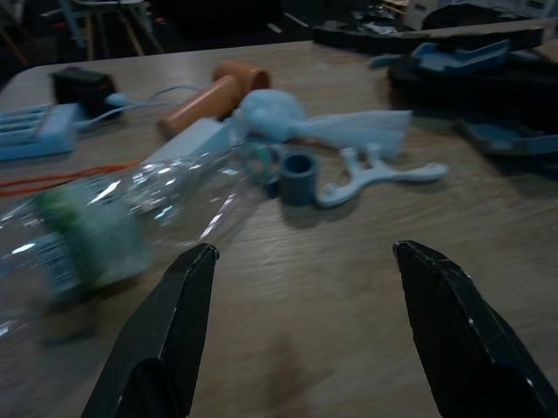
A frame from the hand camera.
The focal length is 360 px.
Estimate how far from the lens the spot at pixel (483, 353) is. Answer in millimetres. A rough figure will do. 66
Find the distance between the spot at pixel (337, 386) and the camera. Answer in millimetres. A rough figure will do. 175
Say the depth of the spot at pixel (265, 311). Answer in millimetres. A rough figure will do. 206
Where along the depth axis is the spot at pixel (495, 48), counting from the camera? Answer in millimetres. A rough figure will do. 350
